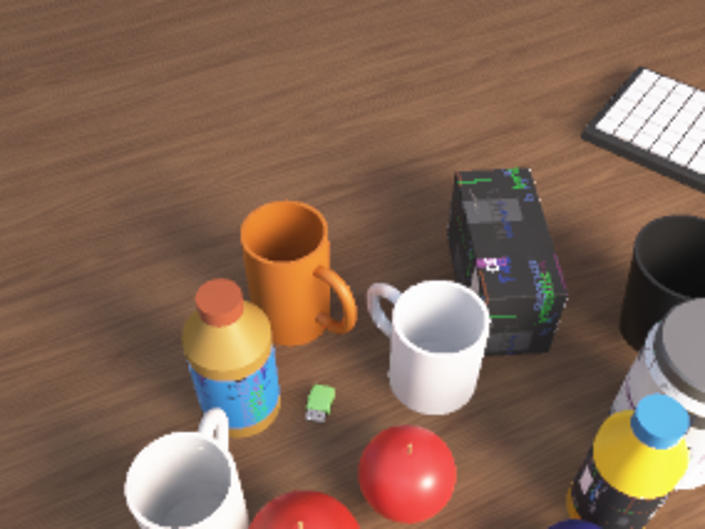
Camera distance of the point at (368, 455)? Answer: ~0.536 meters
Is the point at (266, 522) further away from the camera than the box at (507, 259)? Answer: Nope
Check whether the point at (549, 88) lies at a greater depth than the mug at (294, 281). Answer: Yep
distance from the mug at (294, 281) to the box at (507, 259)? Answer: ~0.163 meters
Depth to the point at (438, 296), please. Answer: ~0.609 meters
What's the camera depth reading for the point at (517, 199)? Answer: ~0.656 meters
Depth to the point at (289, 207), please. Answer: ~0.622 meters
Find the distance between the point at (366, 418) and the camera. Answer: ~0.612 meters
